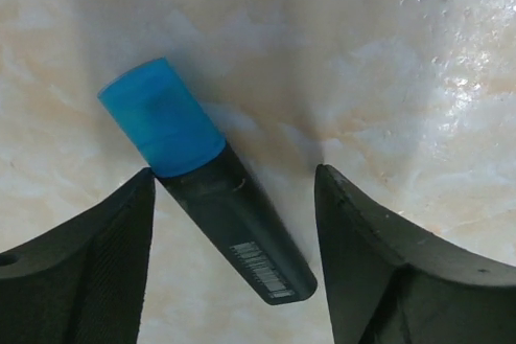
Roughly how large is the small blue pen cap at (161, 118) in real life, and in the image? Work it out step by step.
Physical span ≈ 3.5 cm
Opposite edges: (127, 72), (198, 166)
Apparent span = √((198 - 127)² + (166 - 72)²) = 118 px
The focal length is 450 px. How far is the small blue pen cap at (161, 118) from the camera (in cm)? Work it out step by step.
Distance = focal length × physical span / apparent span = 450 × 3.5 / 118 = 13.3 cm
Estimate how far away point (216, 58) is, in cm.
13.5
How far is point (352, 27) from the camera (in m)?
0.126
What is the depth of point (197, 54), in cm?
13.5
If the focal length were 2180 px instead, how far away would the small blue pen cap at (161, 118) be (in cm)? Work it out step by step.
Distance = focal length × physical span / apparent span = 2180 × 3.5 / 118 = 64.7 cm
